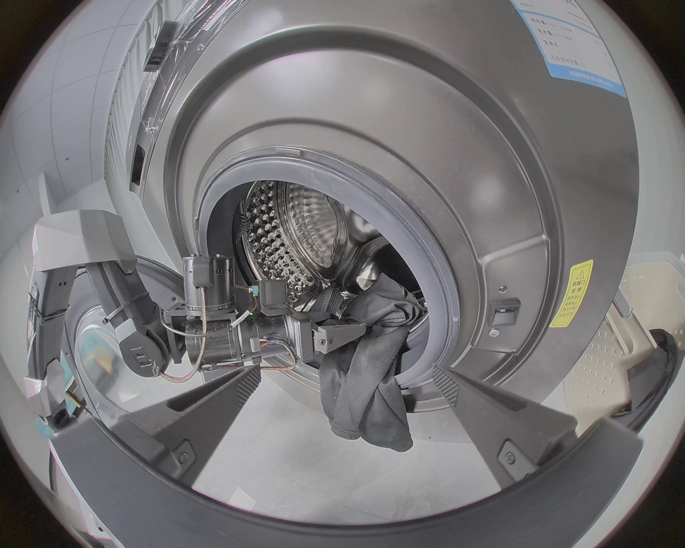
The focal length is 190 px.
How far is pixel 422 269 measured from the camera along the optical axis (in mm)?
109

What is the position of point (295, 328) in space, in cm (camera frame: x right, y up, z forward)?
(-5.2, -6.0, 19.6)

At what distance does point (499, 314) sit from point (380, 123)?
142 millimetres

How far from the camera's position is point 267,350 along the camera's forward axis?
190mm

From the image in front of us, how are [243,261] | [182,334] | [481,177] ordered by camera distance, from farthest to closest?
[243,261]
[182,334]
[481,177]

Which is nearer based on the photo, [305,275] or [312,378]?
[312,378]

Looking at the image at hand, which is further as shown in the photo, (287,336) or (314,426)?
(314,426)

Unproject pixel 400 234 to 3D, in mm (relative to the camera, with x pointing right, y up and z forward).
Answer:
(32, 22, 102)

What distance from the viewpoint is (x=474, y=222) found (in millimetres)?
84

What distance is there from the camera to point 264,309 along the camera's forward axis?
0.20 metres

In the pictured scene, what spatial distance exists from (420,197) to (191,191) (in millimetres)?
234

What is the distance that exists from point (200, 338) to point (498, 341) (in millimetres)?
272

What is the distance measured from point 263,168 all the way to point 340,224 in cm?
33.2

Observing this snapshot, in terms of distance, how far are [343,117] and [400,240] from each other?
0.247ft

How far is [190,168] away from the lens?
145 mm

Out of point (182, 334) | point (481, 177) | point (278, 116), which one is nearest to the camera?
point (481, 177)

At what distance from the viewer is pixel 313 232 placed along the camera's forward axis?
50.1 cm

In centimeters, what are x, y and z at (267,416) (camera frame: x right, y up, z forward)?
(-24.8, -46.8, 49.2)

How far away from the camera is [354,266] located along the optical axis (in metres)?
0.51

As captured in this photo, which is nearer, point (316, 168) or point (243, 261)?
point (316, 168)

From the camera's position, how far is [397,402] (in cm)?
20.3

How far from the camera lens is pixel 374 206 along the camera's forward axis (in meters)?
0.10

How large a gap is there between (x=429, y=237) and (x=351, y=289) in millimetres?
470
